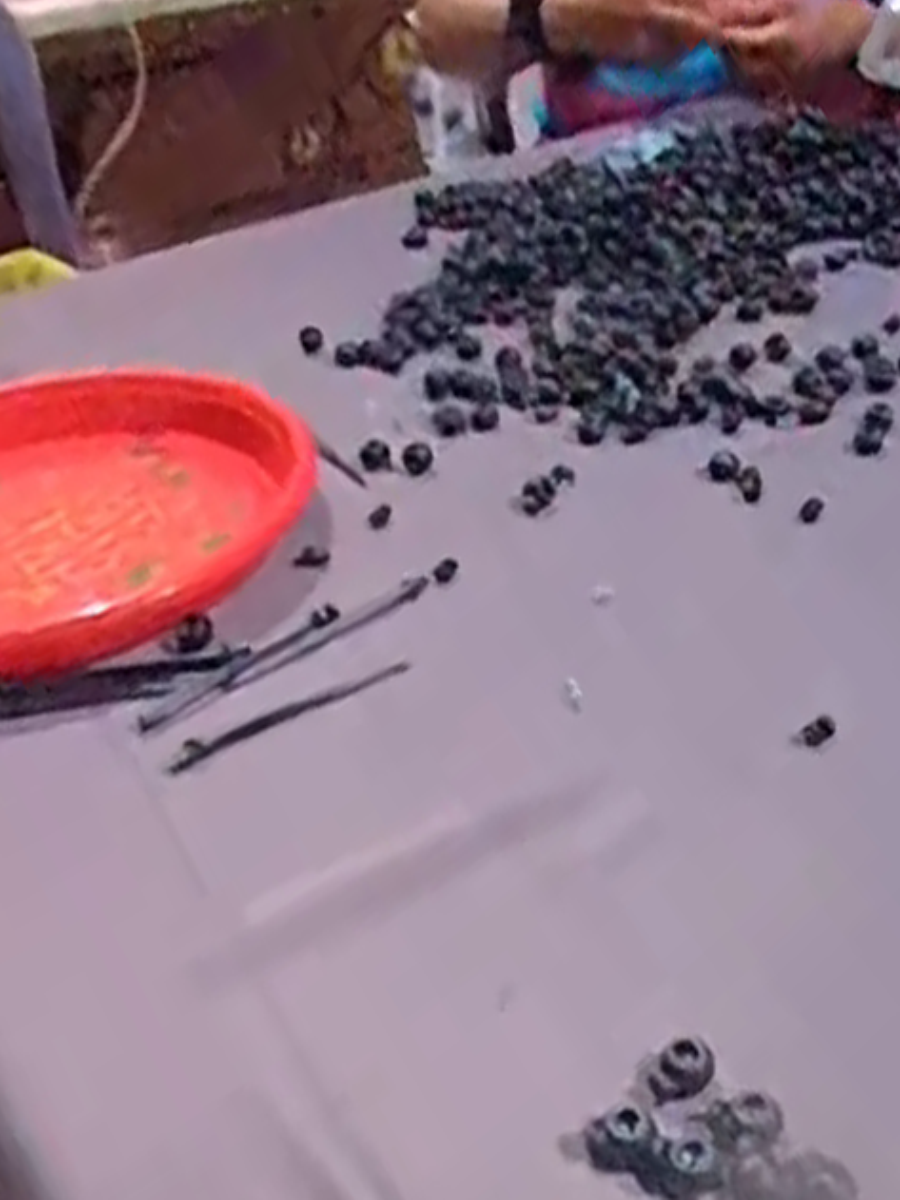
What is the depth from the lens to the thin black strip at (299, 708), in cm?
60.4
